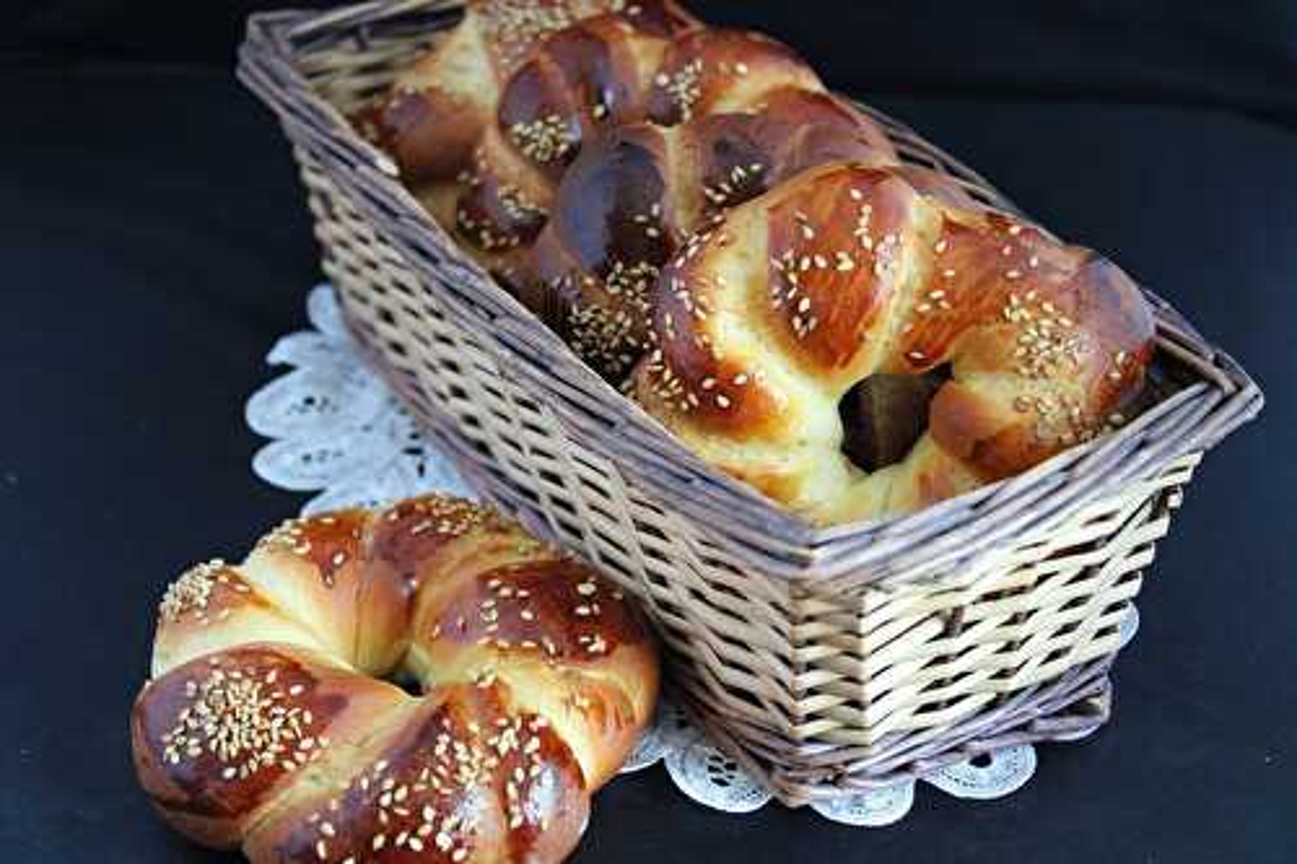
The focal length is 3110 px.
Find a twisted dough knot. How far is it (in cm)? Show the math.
Position in the image: (377, 745)
Edges: (133, 714), (652, 673)
Apparent span = sqrt((652 - 133)^2 + (714 - 673)^2) = 521 px
True span ≈ 10.2 cm
Distance from the camera = focal length * true span / apparent span = 3110 * 10.2 / 521 = 60.9 cm
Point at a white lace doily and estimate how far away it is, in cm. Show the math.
Position in the image: (395, 457)
Edges: (263, 387), (901, 816)
Apparent span = sqrt((901 - 263)^2 + (816 - 387)^2) = 769 px
True span ≈ 18.0 cm
Distance from the camera = focal length * true span / apparent span = 3110 * 18.0 / 769 = 72.8 cm
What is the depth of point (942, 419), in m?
0.617
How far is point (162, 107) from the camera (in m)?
0.863
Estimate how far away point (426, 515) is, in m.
0.650
